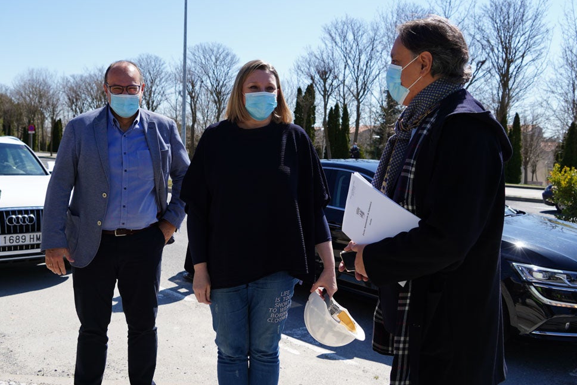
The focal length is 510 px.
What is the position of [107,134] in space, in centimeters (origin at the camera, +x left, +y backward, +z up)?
(108, -302, 35)

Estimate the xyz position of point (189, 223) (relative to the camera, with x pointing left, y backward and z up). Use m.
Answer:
(0.50, -2.58, -0.16)

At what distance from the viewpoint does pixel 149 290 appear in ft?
9.98

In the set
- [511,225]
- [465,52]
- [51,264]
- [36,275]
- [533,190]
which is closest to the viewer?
[465,52]

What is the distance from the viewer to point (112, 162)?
9.79ft

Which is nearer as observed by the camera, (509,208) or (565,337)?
(565,337)

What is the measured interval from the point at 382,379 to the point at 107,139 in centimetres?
267

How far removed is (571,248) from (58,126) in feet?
211

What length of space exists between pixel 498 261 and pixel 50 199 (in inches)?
94.2

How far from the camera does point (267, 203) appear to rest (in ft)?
8.13

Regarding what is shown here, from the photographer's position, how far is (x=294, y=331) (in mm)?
5015

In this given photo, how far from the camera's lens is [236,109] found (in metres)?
2.62

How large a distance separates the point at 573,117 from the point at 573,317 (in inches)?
1385

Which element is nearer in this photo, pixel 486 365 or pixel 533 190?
pixel 486 365

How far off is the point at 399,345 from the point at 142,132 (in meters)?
2.09

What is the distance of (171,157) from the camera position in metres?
3.30

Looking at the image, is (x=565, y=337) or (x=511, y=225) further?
(x=511, y=225)

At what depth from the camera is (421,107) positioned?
1855mm

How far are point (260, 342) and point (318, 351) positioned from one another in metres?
2.05

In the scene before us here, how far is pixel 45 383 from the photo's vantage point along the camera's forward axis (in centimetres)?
337

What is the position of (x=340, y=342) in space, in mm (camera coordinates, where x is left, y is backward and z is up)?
(-246, -2398, -711)

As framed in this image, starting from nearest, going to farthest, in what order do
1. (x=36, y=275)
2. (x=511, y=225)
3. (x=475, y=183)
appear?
(x=475, y=183) < (x=511, y=225) < (x=36, y=275)

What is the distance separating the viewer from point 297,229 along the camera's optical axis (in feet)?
8.29
